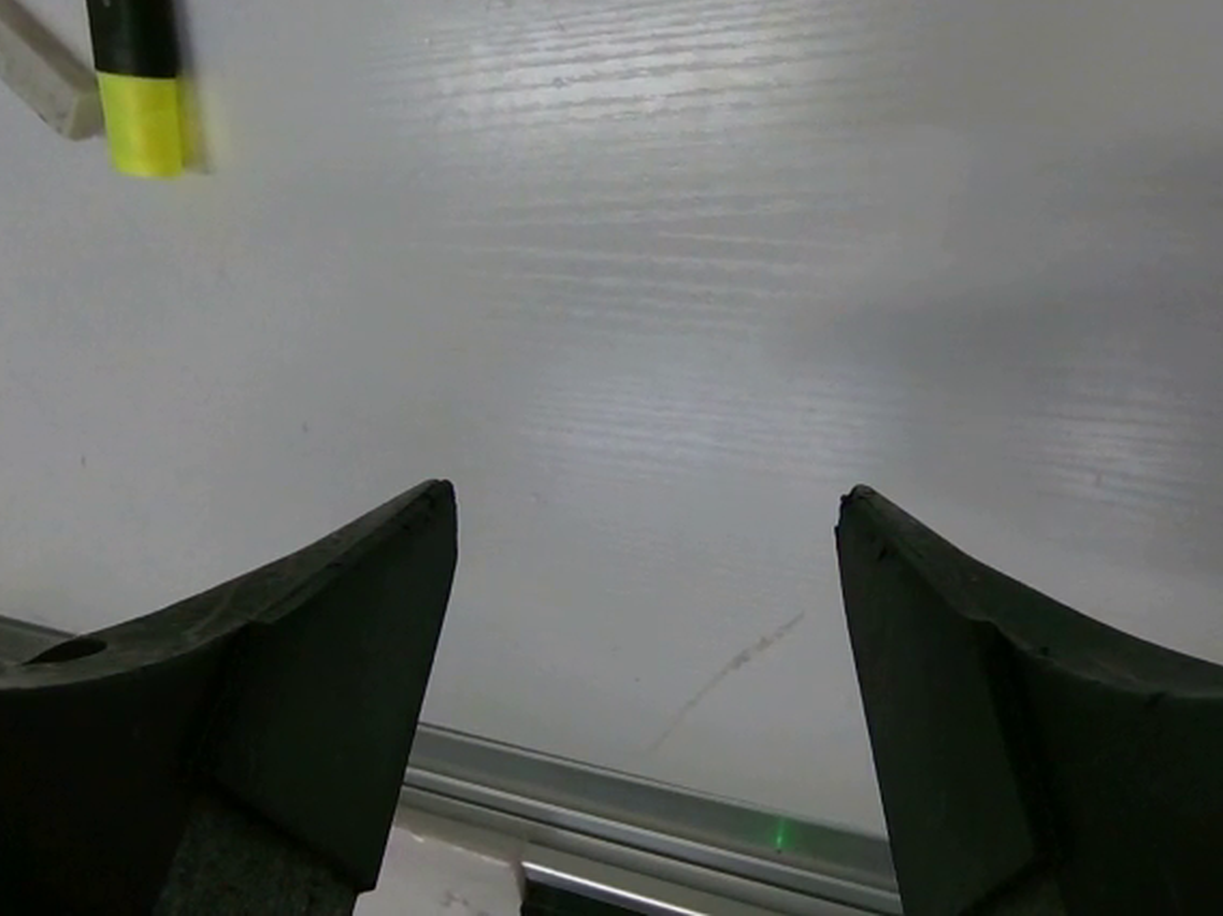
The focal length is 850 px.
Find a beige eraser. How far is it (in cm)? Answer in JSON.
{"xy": [31, 61], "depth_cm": 28.3}
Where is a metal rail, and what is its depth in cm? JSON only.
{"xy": [658, 798], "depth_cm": 32.3}
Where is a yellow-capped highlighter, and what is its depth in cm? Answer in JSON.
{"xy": [130, 16], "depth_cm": 25.7}
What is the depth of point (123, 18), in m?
0.257
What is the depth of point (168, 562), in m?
0.385
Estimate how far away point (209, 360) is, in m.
0.321
